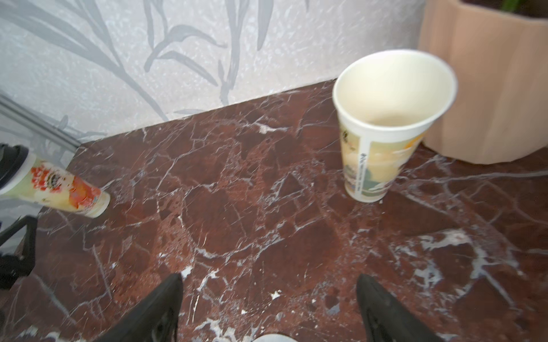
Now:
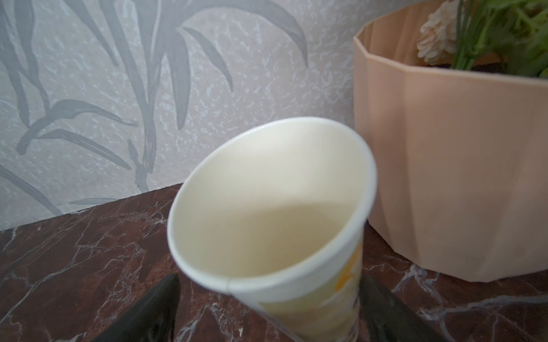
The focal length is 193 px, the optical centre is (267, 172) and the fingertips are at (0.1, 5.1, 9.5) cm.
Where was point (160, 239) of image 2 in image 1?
[249, 136]
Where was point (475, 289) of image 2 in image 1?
[477, 169]
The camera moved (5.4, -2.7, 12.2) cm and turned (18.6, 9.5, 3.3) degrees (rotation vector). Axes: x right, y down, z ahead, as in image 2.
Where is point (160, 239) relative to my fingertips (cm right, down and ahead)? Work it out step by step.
Same point in image 1: (249, 136)
Lens distortion: small
Corrected for the turn = (249, 136) rotated by (-18.6, -9.5, -3.3) degrees = (216, 201)
Parallax in x = 216 - 160 = 56 px
Pixels from centre = 216 - 267 = -51 px
Depth = (focal length · move right - pixels from centre · move ahead) / parallax = (193 · 5.4 - (-51) · 12.2) / 56 = (1042.2 - (-622.2)) / 56 = 1664.4 / 56 = 29.7 cm
Right of the camera ≈ -16.6 cm
Down from the camera ≈ 9.6 cm
Offset = (right, down, depth) - fingertips = (-16.6, 9.6, 29.7) - (0.1, 5.1, 9.5) = (-16.7, 4.5, 20.2) cm
Would the fingertips close on that exact spot? no
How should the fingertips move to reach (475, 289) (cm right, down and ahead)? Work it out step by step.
Same point in image 1: (477, 169)
Lens distortion: small, but non-square pixels can throw off triangulation
Depth ≈ 17.5 cm
Right of the camera ≈ 19.0 cm
Down from the camera ≈ 10.0 cm
Offset = (right, down, depth) - fingertips = (19.0, 10.0, 17.5) - (0.1, 5.1, 9.5) = (18.9, 4.9, 8.0) cm
Would the fingertips close on that exact spot? no
